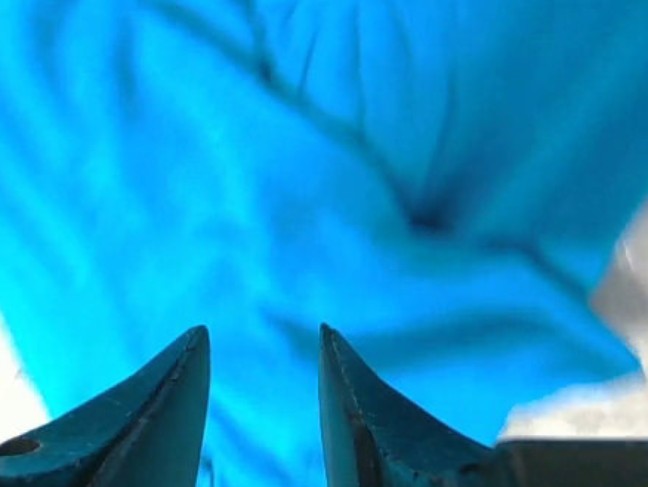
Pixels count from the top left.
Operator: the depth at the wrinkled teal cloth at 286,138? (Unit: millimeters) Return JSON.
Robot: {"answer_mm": 158}
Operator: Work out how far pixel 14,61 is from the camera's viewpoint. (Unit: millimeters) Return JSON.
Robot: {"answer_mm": 166}
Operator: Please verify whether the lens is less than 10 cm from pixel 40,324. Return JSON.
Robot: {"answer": false}
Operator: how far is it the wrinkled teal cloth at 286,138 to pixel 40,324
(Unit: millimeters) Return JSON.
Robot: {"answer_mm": 165}
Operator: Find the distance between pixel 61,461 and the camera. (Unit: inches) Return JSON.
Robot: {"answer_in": 2.5}
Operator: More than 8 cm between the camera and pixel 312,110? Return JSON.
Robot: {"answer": true}
